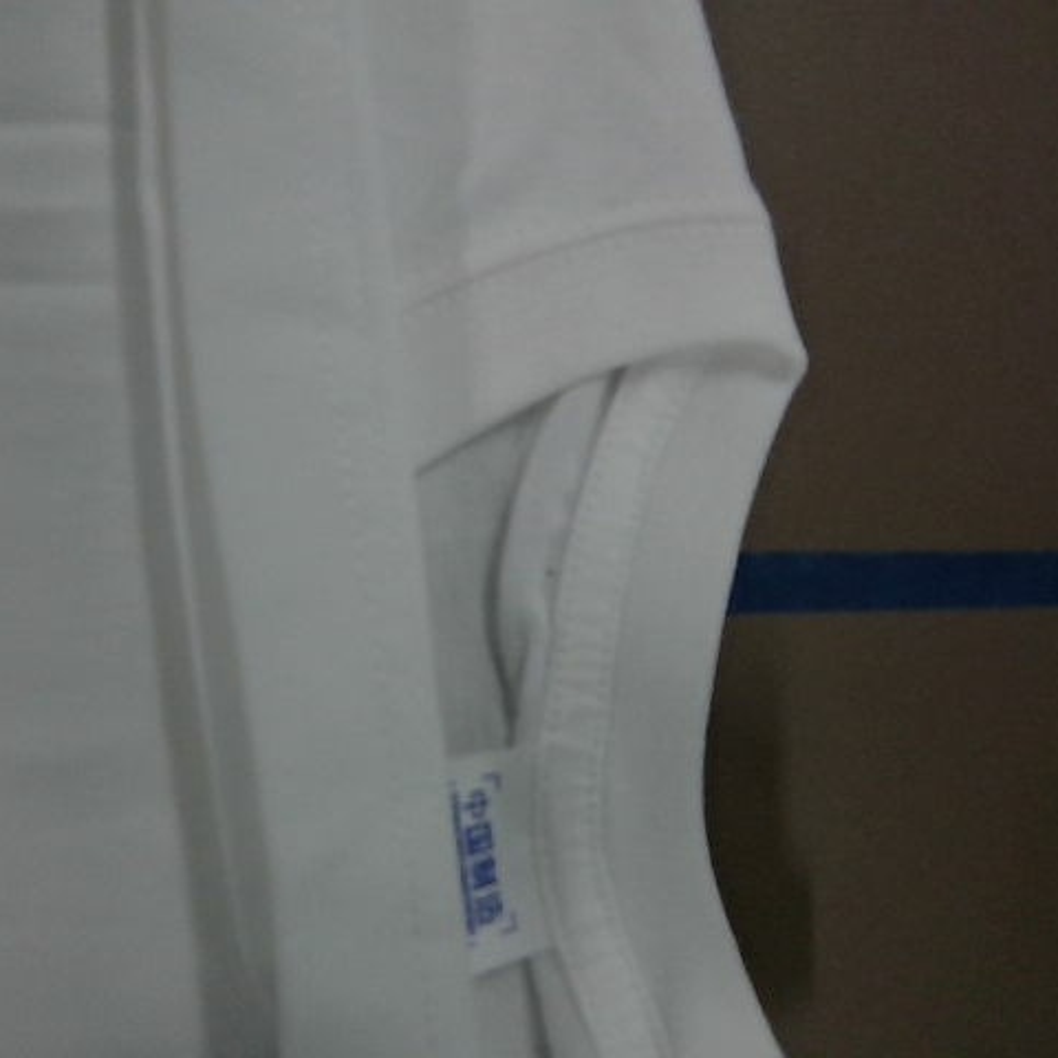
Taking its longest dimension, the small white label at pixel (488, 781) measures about 30mm.
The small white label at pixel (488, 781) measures 10mm across.
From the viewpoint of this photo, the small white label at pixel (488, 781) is 143mm away.
